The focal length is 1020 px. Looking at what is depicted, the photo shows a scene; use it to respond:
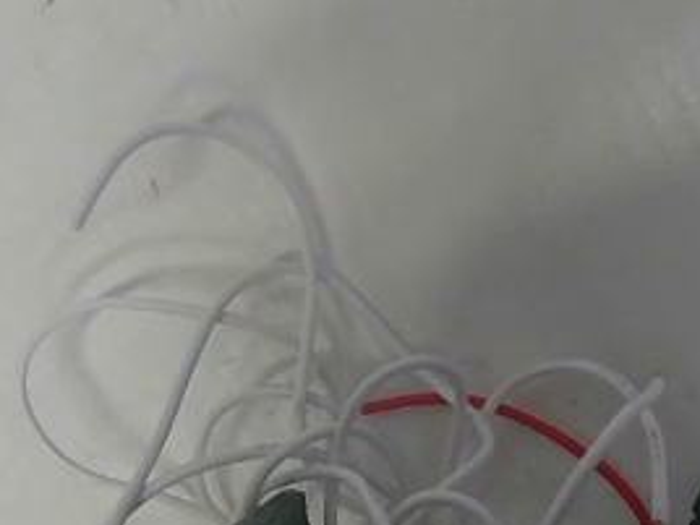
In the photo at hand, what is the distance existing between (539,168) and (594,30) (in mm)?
20

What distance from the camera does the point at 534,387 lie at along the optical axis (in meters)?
0.149

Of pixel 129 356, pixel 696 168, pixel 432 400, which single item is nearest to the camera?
pixel 696 168

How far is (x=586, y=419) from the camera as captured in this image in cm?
14.6

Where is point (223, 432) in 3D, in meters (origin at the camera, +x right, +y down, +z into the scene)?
(-0.021, 0.029, 0.176)

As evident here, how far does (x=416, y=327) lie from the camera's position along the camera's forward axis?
0.157m

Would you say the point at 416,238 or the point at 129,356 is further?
the point at 129,356

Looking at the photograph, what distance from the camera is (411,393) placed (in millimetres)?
158

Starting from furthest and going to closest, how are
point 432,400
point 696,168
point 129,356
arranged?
point 129,356
point 432,400
point 696,168

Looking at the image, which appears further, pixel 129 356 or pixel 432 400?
pixel 129 356

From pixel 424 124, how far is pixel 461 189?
0.011 metres

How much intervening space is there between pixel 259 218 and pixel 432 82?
3.6 centimetres

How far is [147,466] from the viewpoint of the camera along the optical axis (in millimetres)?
184

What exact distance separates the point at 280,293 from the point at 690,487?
7.1cm

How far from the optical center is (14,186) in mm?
187

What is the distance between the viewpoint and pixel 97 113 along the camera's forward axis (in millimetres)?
177

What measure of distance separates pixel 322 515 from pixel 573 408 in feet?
0.145

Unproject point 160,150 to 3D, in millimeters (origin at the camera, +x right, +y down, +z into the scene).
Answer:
(-29, -17, 173)

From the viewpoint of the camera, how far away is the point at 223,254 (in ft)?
0.560

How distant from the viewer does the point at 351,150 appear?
158 millimetres

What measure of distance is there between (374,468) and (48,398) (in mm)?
66

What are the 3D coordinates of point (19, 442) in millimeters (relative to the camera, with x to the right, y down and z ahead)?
(-60, 34, 196)
